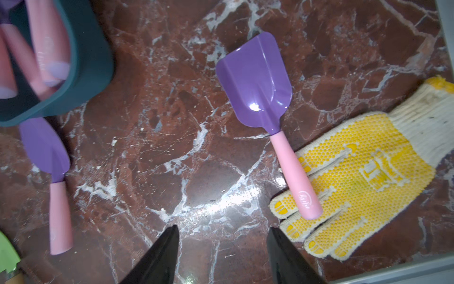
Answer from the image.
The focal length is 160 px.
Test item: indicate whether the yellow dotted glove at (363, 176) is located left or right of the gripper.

Right.

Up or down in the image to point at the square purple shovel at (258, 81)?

Up.

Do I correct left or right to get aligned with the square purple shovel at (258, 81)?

Right.

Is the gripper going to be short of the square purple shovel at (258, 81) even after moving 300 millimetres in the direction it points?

No.

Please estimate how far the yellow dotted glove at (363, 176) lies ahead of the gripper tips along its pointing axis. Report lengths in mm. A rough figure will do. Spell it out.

Ninety-two millimetres.

